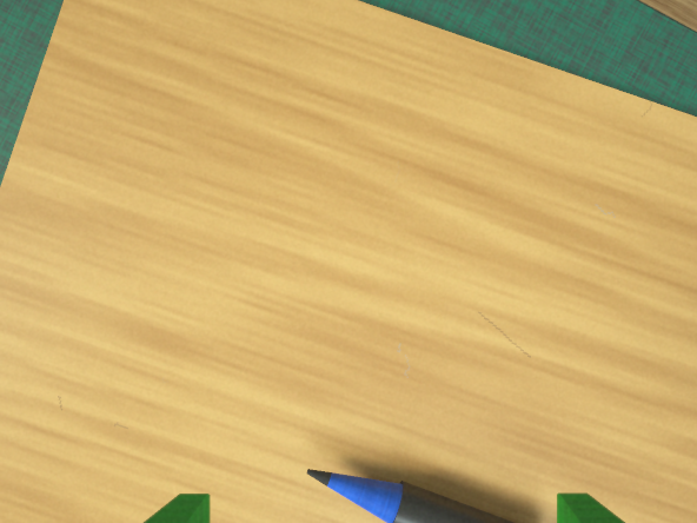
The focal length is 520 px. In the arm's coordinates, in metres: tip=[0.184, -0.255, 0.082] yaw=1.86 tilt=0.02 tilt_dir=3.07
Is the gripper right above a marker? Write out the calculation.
Marker: at (403, 501)
Going straight down, the gripper lands at: (380, 375)
Offset right in the image ≈ 0.008 m
Offset up in the image ≈ -0.045 m
Image right, in the arm's axes = (cos(yaw), sin(yaw)) = (cos(1.86), sin(1.86)) = (-0.285, 0.958)
Image up, in the arm's axes = (-sin(yaw), cos(yaw)) = (-0.958, -0.285)
Move = offset right × image right + offset up × image up = 0.008 × (-0.285, 0.958) + (-0.045) × (-0.958, -0.285) = (0.041, 0.020) m
Goal = tip + move = (0.184, -0.255) + (0.041, 0.020) = (0.225, -0.235) m
Distance to move = √(0.041² + 0.020²) = 0.046 m
Lined up (within 0.02 m)? 0.046 ≥ 0.02, so no
